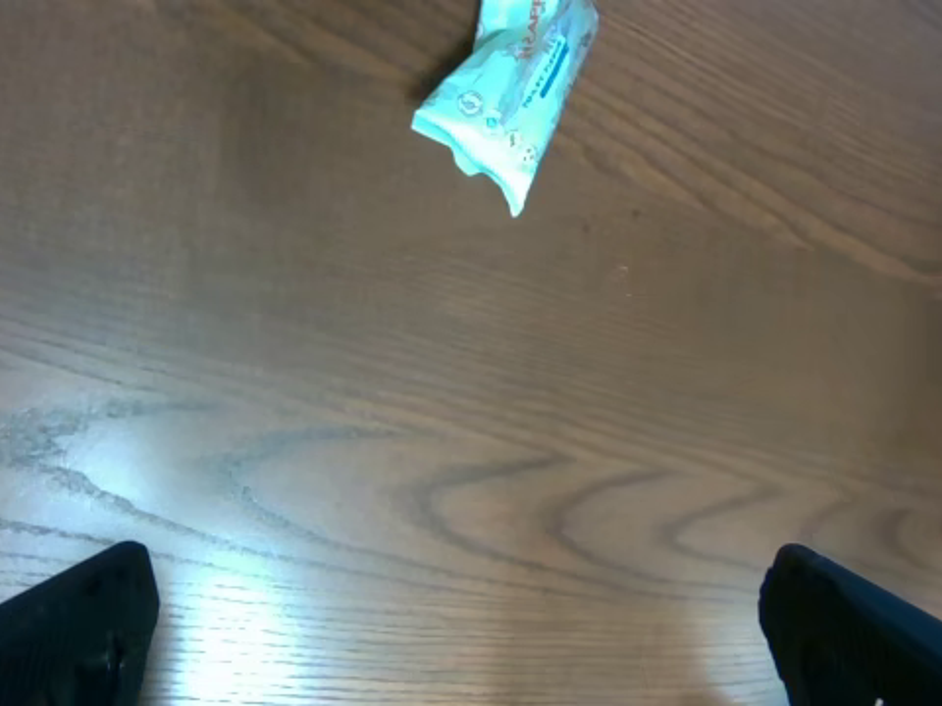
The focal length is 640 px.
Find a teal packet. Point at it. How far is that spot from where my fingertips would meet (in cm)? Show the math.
Where the fingertips would meet: at (449, 580), depth ≈ 9.5 cm
Teal packet: at (487, 114), depth ≈ 33.4 cm
Forward = object depth - fingertip depth = 33.4 - 9.5 = 23.9 cm
Right of the fingertips ≈ 1.8 cm
Down from the fingertips ≈ -16.0 cm
Straight-line distance = √(forward² + right² + down²) = √(23.9² + 1.8² + (-16.0)²) = 28.8 cm
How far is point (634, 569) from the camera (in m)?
0.449
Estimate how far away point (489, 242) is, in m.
0.379
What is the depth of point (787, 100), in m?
0.444
